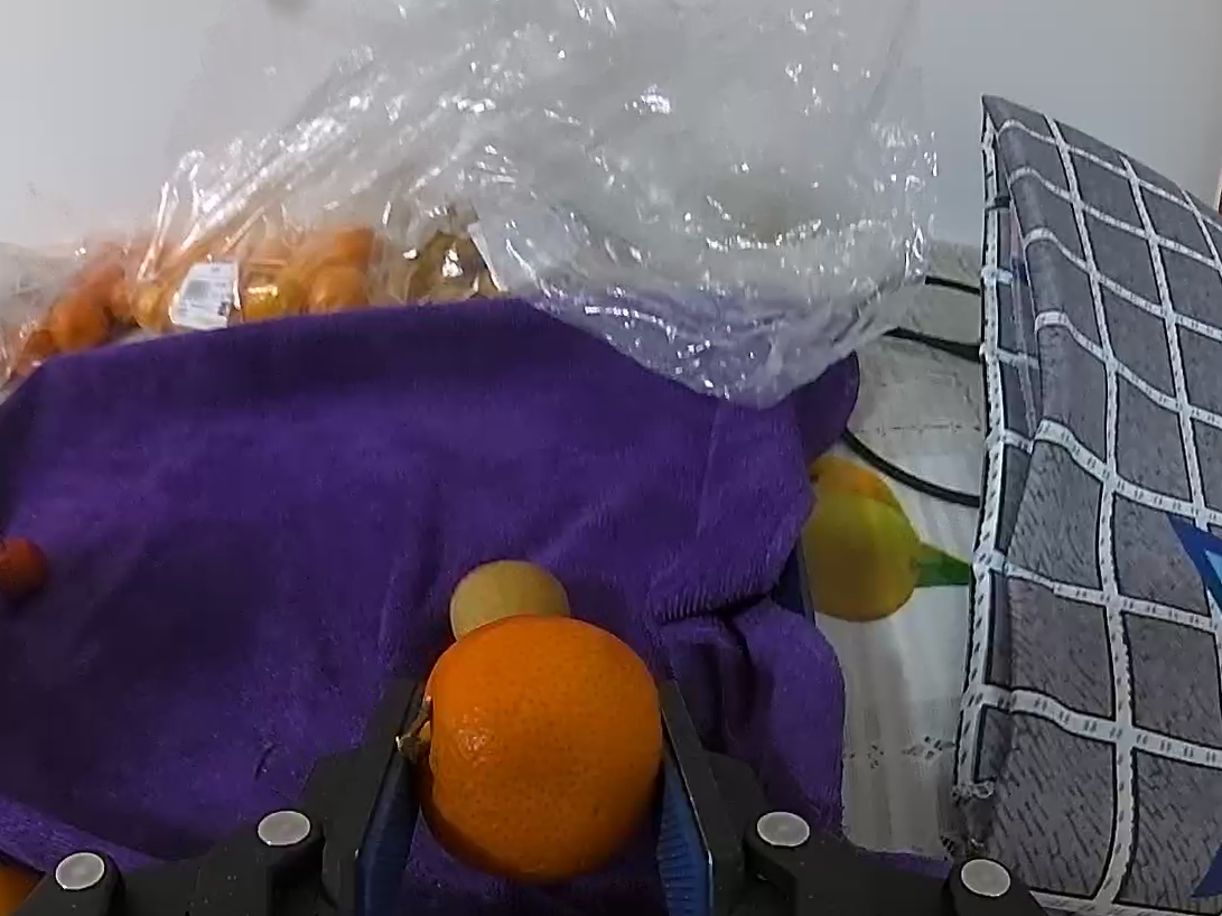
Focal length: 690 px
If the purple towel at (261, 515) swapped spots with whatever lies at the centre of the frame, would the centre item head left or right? Left.
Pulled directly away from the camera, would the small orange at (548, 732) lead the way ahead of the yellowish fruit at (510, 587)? No.
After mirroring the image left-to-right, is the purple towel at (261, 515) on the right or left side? Right.
